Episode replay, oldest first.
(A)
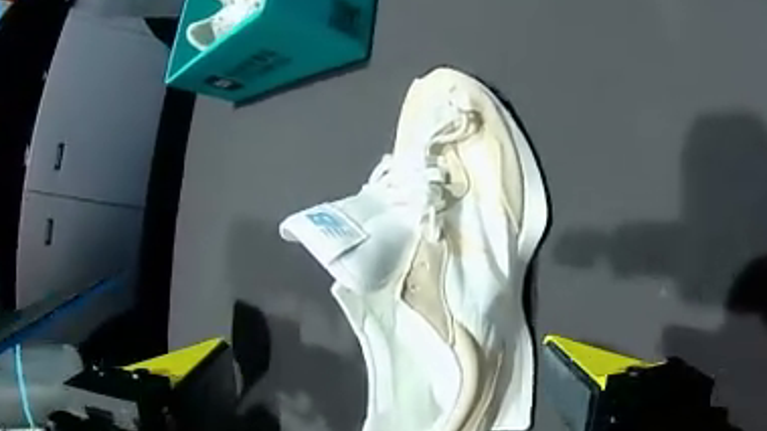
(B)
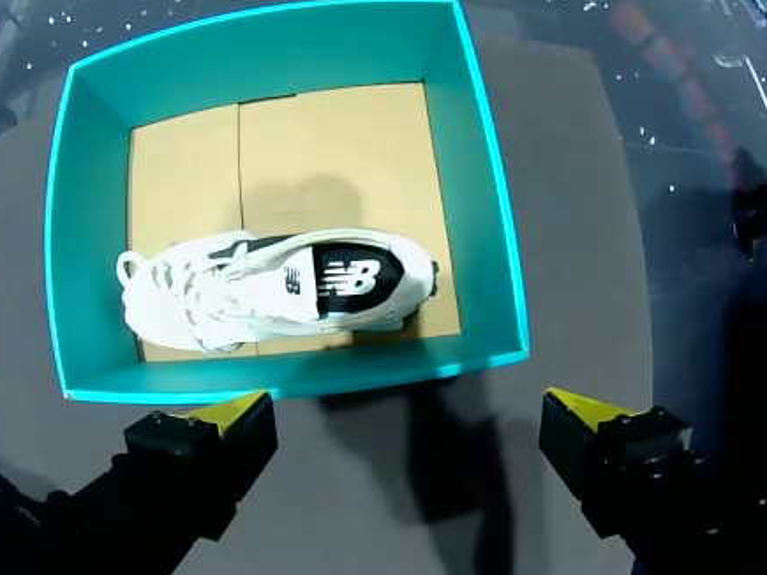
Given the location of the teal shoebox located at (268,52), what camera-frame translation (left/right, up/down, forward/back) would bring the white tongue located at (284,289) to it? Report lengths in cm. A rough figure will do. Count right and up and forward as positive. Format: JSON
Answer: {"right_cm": -4, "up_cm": 22, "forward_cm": 3}
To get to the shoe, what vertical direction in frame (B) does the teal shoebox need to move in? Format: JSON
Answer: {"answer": "down"}
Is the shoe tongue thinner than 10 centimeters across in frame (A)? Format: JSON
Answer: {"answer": true}
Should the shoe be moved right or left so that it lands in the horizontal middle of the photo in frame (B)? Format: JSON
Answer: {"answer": "right"}
